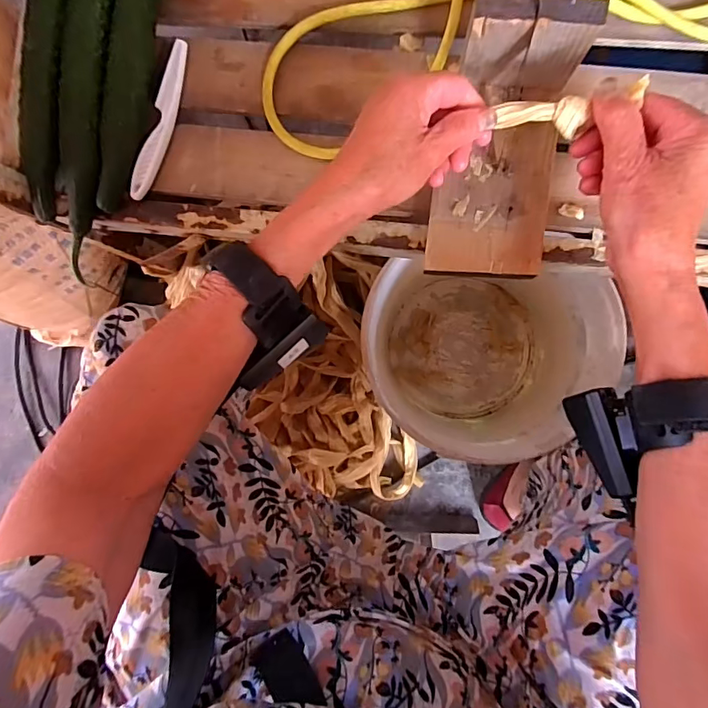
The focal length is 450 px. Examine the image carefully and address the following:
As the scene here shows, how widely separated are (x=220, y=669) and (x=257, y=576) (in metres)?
0.06

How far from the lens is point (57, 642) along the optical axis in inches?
7.06

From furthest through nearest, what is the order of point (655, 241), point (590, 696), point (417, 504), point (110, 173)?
point (417, 504)
point (110, 173)
point (590, 696)
point (655, 241)

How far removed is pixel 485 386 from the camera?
70.1cm

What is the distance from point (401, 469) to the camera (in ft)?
2.31

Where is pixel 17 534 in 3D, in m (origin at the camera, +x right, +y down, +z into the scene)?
(-0.160, 0.086, 0.215)

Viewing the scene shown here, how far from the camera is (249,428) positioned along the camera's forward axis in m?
0.36

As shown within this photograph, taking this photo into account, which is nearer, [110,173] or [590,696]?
[590,696]

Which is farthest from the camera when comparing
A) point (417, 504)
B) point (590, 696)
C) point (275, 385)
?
point (417, 504)

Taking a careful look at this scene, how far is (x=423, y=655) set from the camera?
31.7 cm

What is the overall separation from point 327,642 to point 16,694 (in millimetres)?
208

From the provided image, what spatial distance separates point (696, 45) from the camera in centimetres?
35.1

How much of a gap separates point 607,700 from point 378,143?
1.222 ft

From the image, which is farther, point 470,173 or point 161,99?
point 161,99

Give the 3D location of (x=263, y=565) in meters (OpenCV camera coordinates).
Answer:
(-0.072, 0.169, 0.360)

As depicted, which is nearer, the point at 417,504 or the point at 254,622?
the point at 254,622

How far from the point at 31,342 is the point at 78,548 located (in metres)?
0.68

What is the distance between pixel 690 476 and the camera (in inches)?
9.16

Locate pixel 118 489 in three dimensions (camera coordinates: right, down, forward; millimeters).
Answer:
(-122, 71, 235)

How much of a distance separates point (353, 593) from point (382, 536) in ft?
0.18

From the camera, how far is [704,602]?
8.84 inches

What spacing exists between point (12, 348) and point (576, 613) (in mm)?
870

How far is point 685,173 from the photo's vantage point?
237 millimetres
